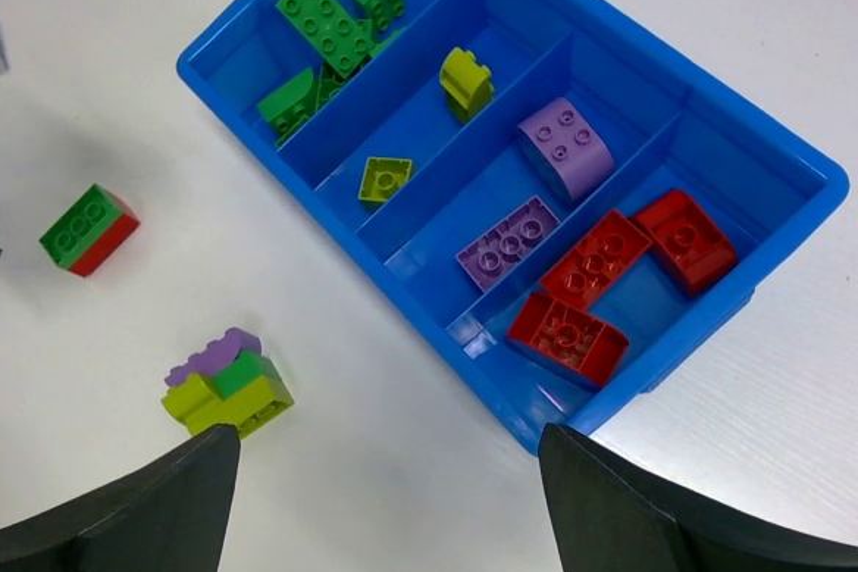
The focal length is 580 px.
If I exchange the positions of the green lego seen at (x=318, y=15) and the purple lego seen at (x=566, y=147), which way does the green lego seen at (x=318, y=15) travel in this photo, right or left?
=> right
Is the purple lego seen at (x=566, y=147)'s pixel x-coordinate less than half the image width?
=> no
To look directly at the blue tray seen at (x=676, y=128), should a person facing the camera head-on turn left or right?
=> left
